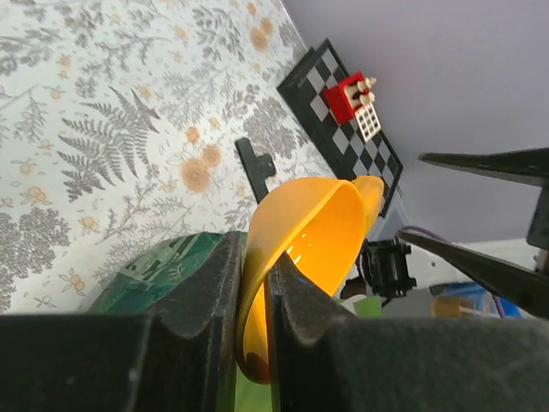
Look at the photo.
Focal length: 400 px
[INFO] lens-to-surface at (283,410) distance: 7.1 cm.
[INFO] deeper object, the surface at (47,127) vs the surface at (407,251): The surface at (407,251).
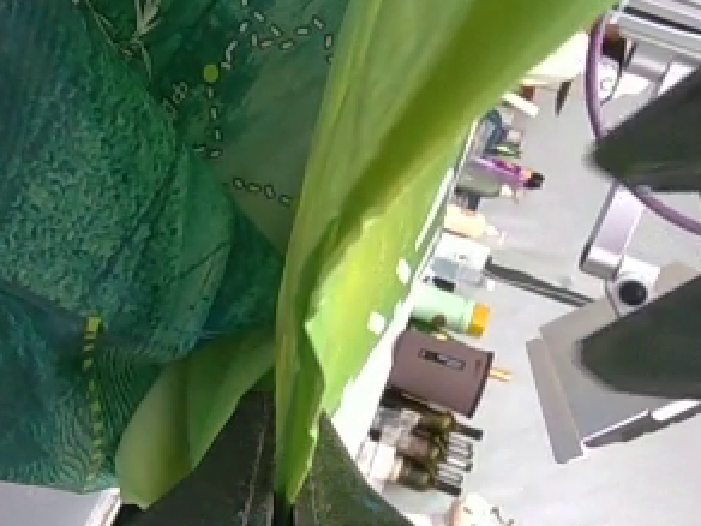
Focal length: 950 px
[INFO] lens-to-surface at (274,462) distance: 10.9 cm.
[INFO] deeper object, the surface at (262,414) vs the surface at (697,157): The surface at (697,157).
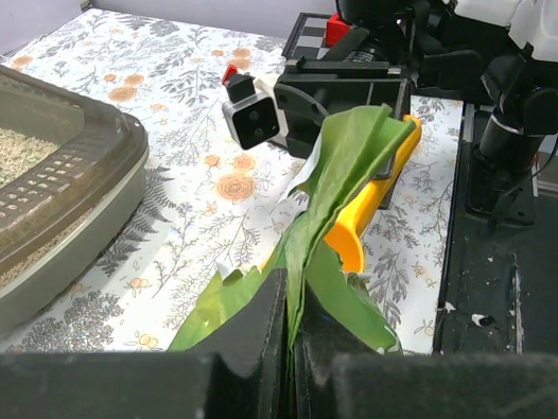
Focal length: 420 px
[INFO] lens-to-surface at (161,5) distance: 83.0 cm.
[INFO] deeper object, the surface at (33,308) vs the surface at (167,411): The surface at (33,308).
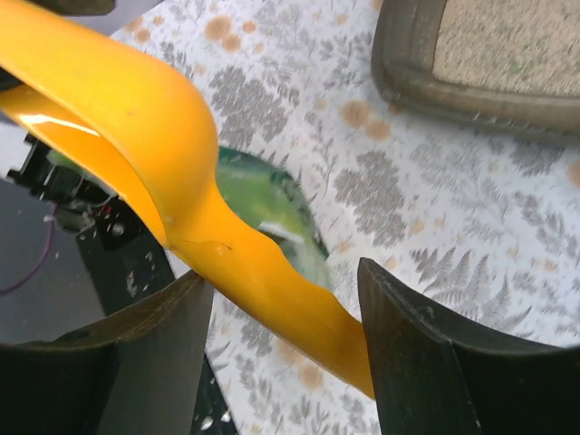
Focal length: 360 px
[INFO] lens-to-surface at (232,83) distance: 55.3 cm.
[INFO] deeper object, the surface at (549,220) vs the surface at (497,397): The surface at (549,220).
